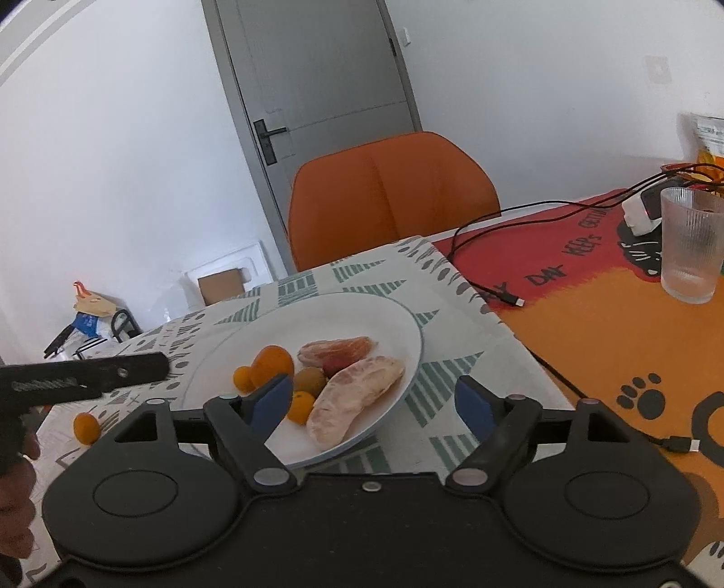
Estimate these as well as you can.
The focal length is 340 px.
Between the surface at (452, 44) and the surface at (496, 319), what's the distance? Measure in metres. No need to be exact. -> about 1.18 m
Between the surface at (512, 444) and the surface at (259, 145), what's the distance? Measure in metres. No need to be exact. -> about 1.70 m
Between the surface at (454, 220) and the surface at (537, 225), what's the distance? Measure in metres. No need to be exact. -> about 0.29 m
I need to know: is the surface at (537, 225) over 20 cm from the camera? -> yes
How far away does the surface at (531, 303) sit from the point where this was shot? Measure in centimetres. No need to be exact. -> about 31 cm
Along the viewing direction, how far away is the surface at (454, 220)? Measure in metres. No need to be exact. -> about 0.75 m
